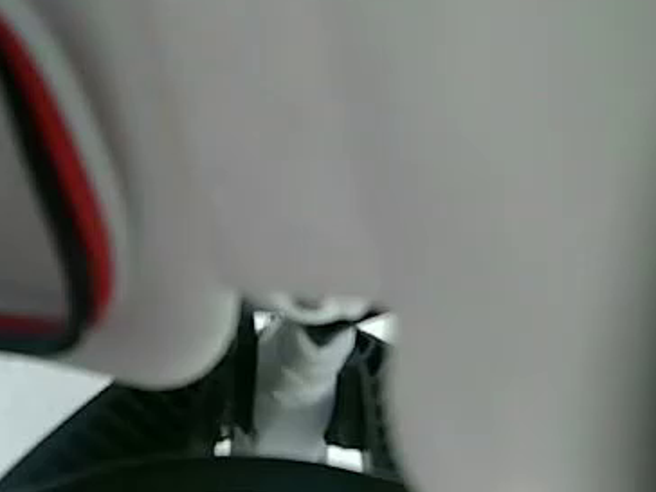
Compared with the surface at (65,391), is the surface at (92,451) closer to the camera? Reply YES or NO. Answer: YES
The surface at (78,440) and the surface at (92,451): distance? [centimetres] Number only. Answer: 0.3
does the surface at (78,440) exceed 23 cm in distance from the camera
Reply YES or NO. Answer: NO
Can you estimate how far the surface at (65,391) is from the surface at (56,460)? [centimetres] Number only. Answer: 16.1
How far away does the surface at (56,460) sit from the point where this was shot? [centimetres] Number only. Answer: 9.6
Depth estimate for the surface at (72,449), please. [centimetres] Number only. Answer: 9.8
